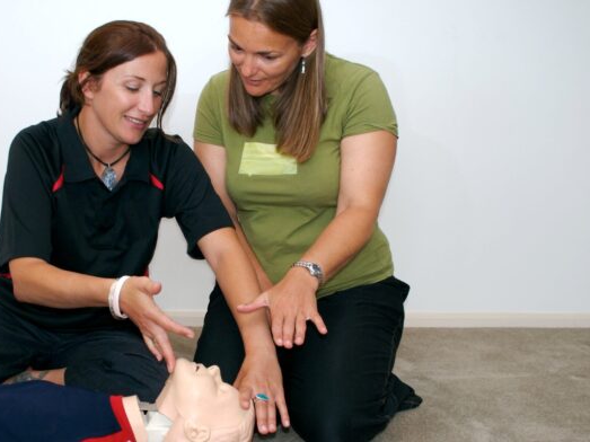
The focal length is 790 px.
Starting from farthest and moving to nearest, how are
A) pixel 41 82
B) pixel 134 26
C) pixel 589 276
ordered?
pixel 589 276 > pixel 41 82 > pixel 134 26

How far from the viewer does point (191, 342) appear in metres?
2.72

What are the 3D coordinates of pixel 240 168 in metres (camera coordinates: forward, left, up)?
(2.00, 0.14, 0.13)

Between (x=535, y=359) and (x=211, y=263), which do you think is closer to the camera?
(x=211, y=263)

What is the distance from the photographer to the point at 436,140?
2.93m

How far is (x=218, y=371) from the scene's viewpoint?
1367mm

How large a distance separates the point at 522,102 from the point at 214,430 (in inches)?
82.8

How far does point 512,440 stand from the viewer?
196 centimetres

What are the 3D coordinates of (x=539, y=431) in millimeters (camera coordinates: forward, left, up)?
(2024, -609, -526)

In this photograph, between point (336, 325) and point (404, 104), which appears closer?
point (336, 325)

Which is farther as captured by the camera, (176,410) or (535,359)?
(535,359)

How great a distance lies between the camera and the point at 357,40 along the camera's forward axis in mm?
2811

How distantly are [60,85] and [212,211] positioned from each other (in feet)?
3.76

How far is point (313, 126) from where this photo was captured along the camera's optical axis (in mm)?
1934

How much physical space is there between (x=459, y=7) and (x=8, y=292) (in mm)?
1937

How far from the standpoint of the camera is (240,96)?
1951 mm

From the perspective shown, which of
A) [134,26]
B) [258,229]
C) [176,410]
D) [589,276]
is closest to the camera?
[176,410]

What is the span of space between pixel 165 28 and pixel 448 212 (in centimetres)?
123

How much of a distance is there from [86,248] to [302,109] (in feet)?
2.04

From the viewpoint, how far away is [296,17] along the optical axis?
1.77 metres

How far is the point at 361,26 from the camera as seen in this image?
2.81m

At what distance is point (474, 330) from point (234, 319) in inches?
53.0

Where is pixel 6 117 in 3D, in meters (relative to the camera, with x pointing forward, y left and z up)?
(2.64, 0.99, 0.35)
